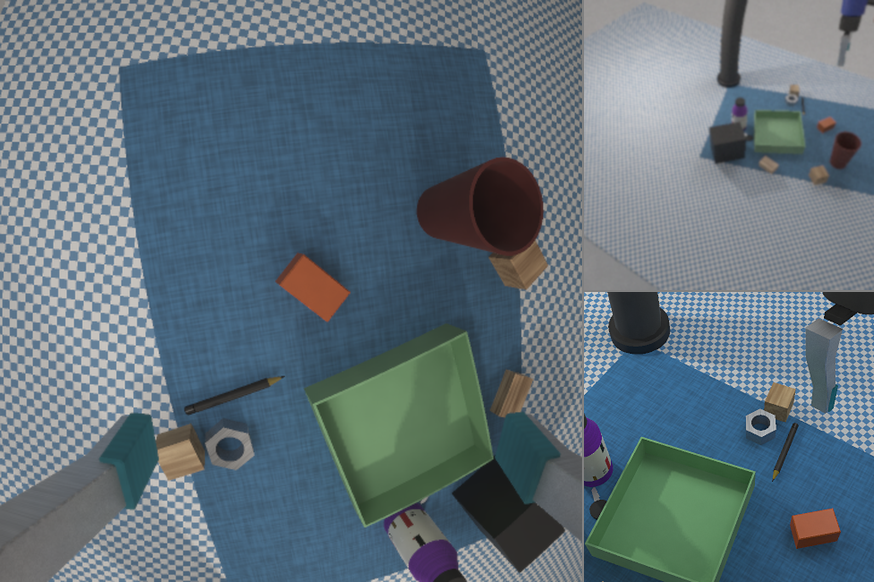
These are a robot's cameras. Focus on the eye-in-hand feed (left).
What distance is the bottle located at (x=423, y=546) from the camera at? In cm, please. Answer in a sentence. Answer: The bottle located at (x=423, y=546) is at a depth of 33.1 cm.
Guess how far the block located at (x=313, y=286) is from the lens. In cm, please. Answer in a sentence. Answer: Relative to the camera, the block located at (x=313, y=286) sits at a depth of 32.6 cm.
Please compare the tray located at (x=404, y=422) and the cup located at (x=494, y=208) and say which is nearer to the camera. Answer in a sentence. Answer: Between the tray located at (x=404, y=422) and the cup located at (x=494, y=208), the one closer to the camera is the cup.
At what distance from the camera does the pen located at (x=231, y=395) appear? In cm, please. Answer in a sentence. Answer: From the lens, the pen located at (x=231, y=395) is about 34.7 cm away.
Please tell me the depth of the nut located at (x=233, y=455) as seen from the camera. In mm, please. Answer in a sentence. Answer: The depth of the nut located at (x=233, y=455) is 353 mm.
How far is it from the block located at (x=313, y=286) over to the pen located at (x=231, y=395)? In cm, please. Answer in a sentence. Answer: Taking depth into account, the block located at (x=313, y=286) and the pen located at (x=231, y=395) are 11.8 cm apart.
